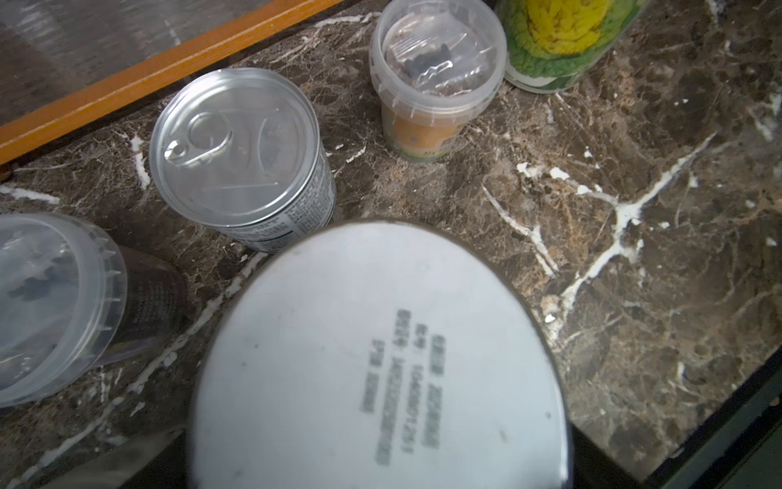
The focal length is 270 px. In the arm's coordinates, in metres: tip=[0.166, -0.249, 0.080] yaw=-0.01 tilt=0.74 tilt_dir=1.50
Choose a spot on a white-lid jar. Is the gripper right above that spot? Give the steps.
White-lid jar: pixel (380, 360)
Spot straight below the gripper: (378, 361)
Offset right in the picture ≈ -0.003 m
Offset up in the picture ≈ 0.016 m
Picture right, in the arm's axes = (cos(yaw), sin(yaw)) = (cos(-0.01), sin(-0.01)) = (1.000, -0.010)
Picture up, in the arm's axes = (-sin(yaw), cos(yaw)) = (0.010, 1.000)
Move = offset right × picture right + offset up × picture up = -0.003 × (1.000, -0.010) + 0.016 × (0.010, 1.000) = (-0.003, 0.016) m
Goal = tip + move = (0.166, -0.249) + (-0.003, 0.016) = (0.163, -0.233) m
Distance to move = √((-0.003)² + 0.016²) = 0.016 m
Lined up (within 0.02 m)? 0.016 < 0.02, so yes
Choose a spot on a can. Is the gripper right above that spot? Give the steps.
Can: pixel (237, 156)
Spot straight below the gripper: (378, 361)
Offset right in the picture ≈ -0.067 m
Offset up in the picture ≈ 0.090 m
Picture right, in the arm's axes = (cos(yaw), sin(yaw)) = (cos(-0.01), sin(-0.01)) = (1.000, -0.010)
Picture up, in the arm's axes = (-sin(yaw), cos(yaw)) = (0.010, 1.000)
Move = offset right × picture right + offset up × picture up = -0.067 × (1.000, -0.010) + 0.090 × (0.010, 1.000) = (-0.066, 0.091) m
Goal = tip + move = (0.166, -0.249) + (-0.066, 0.091) = (0.100, -0.158) m
Distance to move = √((-0.066)² + 0.091²) = 0.112 m
Lined up (within 0.02 m)? 0.112 ≥ 0.02, so no
